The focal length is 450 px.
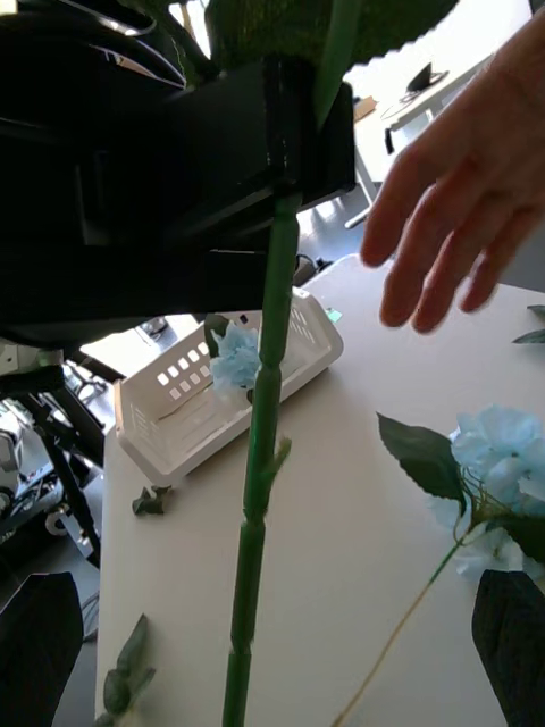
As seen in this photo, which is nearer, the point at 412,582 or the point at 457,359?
the point at 412,582

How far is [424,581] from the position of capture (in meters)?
0.389

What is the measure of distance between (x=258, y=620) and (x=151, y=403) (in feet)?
1.739

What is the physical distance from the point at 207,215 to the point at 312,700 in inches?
16.17

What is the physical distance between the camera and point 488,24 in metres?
2.152

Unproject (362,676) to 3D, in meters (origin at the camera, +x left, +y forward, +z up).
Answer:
(-0.077, 0.356, -0.251)

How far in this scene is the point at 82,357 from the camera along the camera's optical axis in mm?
1209

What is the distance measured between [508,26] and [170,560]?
268.8 centimetres

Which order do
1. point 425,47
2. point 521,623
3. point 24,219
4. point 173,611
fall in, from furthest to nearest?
point 425,47 > point 173,611 > point 24,219 > point 521,623

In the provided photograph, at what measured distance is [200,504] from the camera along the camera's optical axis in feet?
2.087

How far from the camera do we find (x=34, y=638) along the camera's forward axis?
8.1 centimetres

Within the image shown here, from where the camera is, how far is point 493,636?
3.57 inches

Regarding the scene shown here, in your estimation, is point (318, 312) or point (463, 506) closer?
point (463, 506)

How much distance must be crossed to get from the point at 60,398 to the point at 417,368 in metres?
0.853

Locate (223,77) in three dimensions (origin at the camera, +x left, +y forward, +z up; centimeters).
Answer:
(0.8, 8.2, 5.3)

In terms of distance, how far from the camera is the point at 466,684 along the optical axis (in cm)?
31.7

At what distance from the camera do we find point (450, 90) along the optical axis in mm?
2238
